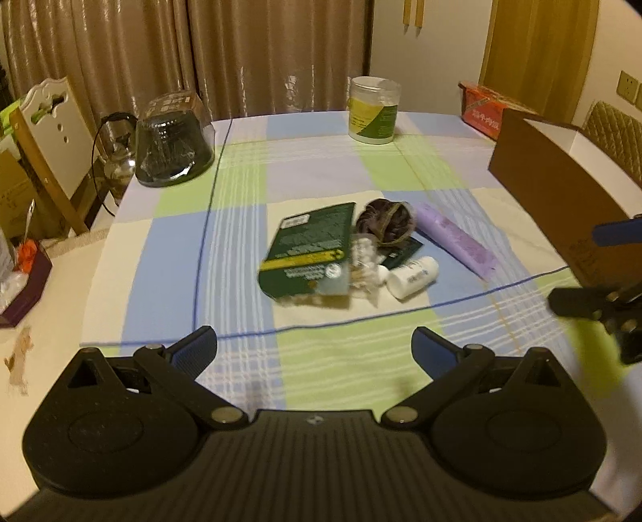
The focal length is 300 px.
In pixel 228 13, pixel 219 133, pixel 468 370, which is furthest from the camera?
pixel 228 13

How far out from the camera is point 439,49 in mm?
693

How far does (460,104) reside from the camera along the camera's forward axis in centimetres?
69.0

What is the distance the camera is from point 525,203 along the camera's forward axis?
1.186 feet

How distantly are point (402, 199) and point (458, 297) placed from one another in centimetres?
15.3

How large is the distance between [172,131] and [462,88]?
1.876ft

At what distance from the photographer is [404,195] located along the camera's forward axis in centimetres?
37.4

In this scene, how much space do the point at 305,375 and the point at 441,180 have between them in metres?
0.334

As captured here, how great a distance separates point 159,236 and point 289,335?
197 millimetres

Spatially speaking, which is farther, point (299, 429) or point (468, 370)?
point (468, 370)

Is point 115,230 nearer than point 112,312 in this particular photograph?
No

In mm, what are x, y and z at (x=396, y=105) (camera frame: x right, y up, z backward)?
(132, 244, -429)

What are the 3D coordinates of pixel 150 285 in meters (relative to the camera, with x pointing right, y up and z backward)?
(-0.166, -0.030, -0.270)

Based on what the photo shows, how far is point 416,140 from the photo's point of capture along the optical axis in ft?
1.601

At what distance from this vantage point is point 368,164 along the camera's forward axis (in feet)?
1.378

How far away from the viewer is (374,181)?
0.391m

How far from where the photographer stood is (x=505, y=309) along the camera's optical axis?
0.255m

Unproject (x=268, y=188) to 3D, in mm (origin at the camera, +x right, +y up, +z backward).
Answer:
(-60, 88, -376)

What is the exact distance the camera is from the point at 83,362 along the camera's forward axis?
0.228ft

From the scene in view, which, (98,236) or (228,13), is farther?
(228,13)

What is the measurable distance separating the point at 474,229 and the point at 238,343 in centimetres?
29.8

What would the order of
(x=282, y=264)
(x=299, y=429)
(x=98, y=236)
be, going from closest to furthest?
(x=299, y=429), (x=282, y=264), (x=98, y=236)

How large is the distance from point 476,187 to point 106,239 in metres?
0.519
